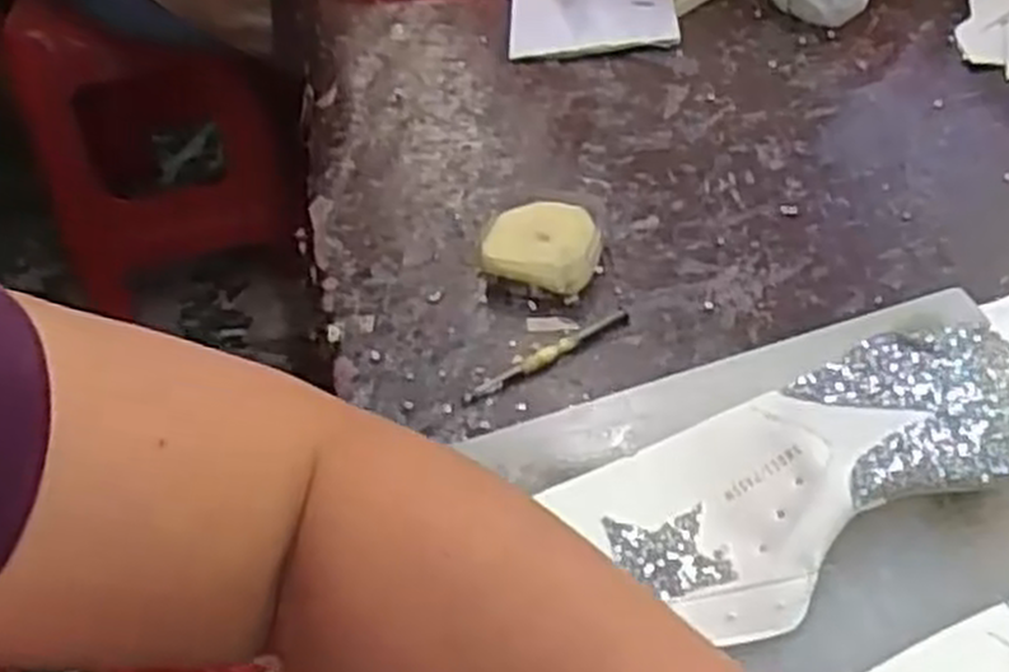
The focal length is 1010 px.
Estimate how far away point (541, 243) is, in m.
0.558
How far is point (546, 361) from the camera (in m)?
0.518
